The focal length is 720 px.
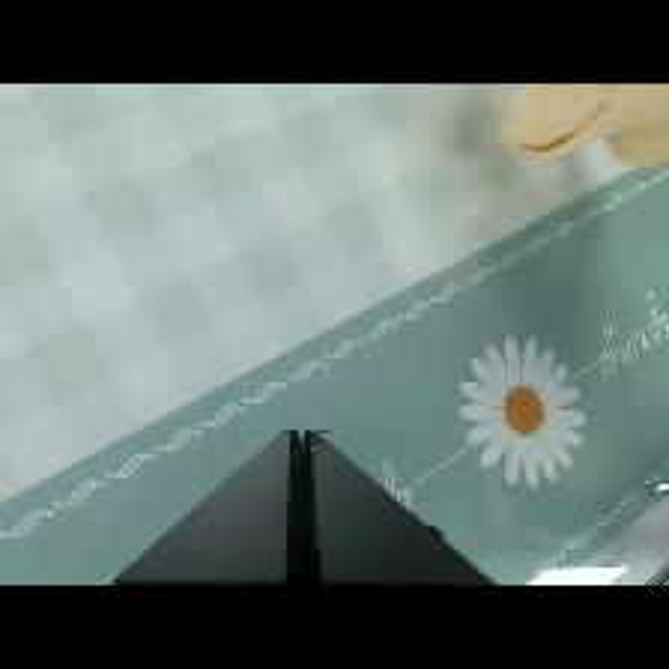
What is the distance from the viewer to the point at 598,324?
0.626 metres

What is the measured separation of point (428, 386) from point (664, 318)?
10.31 inches

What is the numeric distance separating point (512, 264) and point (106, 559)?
389 mm

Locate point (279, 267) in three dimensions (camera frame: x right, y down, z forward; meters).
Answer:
(-0.024, -0.057, 0.522)

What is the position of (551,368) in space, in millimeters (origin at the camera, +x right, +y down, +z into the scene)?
(199, 19, 598)

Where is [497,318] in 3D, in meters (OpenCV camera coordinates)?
(0.151, -0.023, 0.586)

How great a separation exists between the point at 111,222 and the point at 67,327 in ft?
0.254

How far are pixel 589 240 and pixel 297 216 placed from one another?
278 mm

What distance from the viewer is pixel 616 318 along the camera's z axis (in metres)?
0.635

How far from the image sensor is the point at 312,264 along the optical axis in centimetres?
53.2

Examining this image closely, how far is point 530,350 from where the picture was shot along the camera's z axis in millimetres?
593

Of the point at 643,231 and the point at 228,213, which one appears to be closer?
the point at 228,213

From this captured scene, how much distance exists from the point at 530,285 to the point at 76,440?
38.2 centimetres

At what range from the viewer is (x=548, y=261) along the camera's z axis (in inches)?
24.21

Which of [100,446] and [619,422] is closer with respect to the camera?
[100,446]

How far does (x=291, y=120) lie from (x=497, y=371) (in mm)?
255

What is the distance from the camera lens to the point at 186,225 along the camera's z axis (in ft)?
1.645

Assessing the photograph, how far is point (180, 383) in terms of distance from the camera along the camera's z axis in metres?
0.483

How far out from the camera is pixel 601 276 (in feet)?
2.086

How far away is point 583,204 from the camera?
641 millimetres
